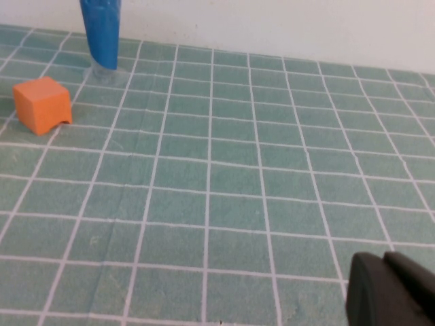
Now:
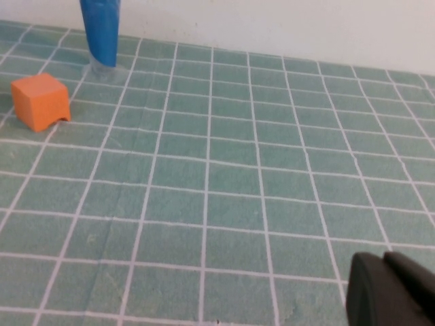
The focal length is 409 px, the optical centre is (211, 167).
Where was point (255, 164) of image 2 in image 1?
[257, 164]
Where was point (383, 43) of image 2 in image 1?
[382, 42]
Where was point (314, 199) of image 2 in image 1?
[315, 198]
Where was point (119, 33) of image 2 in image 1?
[120, 36]
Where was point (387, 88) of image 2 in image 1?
[387, 87]
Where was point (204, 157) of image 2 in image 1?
[206, 158]
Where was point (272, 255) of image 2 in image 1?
[274, 255]
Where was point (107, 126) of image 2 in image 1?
[109, 129]
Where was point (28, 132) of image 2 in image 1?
[30, 135]
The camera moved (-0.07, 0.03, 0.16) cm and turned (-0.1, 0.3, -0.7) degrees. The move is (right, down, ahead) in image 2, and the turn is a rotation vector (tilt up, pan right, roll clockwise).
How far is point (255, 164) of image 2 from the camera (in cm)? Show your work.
In image 1: (257, 164)
Lens distortion: small
Without the rotation = (257, 164) rotated by (0.1, -0.3, 0.7) degrees = (255, 164)
Shift in x = 255 - 255 = 0 px, too small to triangulate
Depth by eye ~ 39.5 cm
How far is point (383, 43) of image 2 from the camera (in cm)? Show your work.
In image 1: (382, 42)
Lens distortion: small
Without the rotation = (382, 42) rotated by (0.1, -0.3, 0.7) degrees = (381, 44)
Shift in x = 381 - 383 = -2 px, too small to triangulate
Depth by eye ~ 57.2 cm
